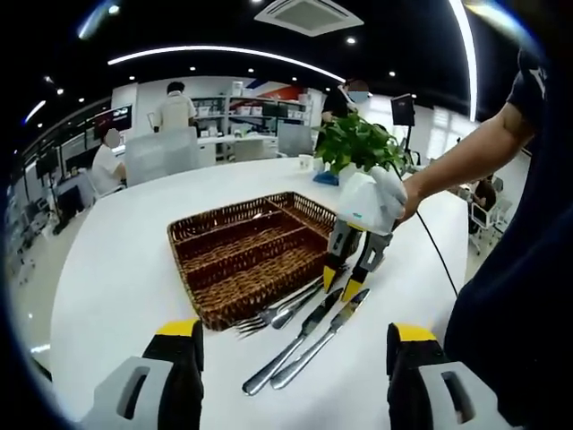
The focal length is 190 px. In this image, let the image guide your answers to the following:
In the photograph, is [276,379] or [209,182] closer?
[276,379]

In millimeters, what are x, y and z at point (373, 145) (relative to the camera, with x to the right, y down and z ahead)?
(258, -297, 555)

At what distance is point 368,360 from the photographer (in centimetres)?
19.7

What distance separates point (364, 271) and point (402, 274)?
156 millimetres

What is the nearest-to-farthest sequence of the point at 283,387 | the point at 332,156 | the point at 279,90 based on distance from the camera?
the point at 283,387 < the point at 332,156 < the point at 279,90

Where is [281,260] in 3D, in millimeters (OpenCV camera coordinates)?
(-30, 50, 350)

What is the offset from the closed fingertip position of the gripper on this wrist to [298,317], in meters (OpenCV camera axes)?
(0.004, 0.072, 0.131)

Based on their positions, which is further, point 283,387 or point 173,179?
point 173,179

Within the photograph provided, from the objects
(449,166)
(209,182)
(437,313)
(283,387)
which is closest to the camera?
(283,387)

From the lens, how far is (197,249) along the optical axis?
0.324 metres

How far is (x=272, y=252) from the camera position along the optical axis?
34.4 centimetres

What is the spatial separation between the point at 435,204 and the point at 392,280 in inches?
30.59

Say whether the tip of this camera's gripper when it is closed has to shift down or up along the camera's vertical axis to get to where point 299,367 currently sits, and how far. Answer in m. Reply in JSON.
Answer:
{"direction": "down", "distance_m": 0.113}

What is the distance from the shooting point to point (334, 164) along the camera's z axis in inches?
26.48

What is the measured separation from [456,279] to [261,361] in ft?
1.510

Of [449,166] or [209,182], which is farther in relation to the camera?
[209,182]

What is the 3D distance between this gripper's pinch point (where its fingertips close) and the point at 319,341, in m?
0.140

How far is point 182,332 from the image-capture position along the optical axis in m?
0.075

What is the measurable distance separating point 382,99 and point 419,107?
1.099m

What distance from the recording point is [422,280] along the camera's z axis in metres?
0.331

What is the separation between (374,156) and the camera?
554mm

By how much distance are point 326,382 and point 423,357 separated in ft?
0.543

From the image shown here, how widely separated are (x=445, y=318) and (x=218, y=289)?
408mm

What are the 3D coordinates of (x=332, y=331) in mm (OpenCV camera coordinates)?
(49, 138, 237)

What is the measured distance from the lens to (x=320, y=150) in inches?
26.53

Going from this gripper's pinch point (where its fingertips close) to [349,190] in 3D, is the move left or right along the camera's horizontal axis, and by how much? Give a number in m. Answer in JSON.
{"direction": "right", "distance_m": 0.061}

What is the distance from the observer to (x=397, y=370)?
0.206 feet
